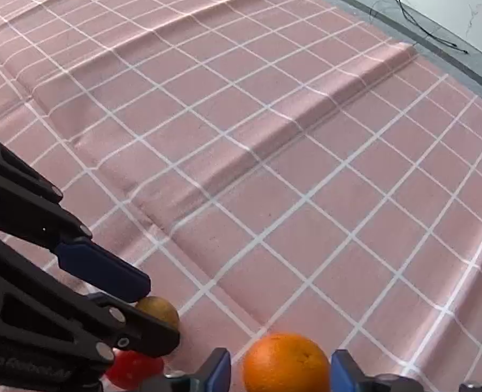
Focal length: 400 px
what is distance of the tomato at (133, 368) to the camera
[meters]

0.169

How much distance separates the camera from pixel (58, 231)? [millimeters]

166

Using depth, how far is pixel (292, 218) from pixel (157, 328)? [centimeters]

11.8

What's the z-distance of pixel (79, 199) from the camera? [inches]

9.6

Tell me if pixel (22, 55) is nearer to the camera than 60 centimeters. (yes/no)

Yes

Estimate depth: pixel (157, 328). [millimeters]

162

